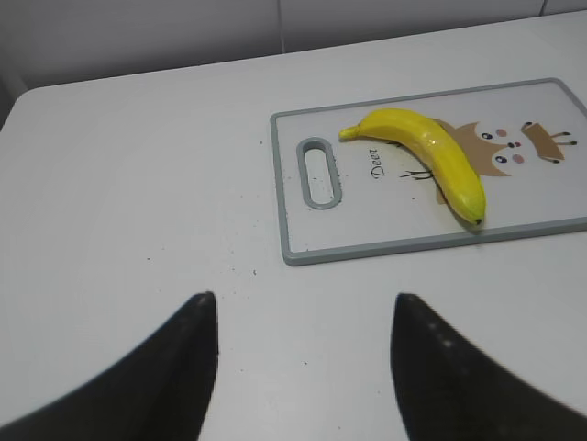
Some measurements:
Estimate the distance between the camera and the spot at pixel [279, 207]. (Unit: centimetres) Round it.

About 46 centimetres.

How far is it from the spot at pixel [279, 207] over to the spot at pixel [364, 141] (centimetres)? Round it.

About 13 centimetres.

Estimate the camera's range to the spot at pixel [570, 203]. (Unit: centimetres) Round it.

About 43 centimetres.

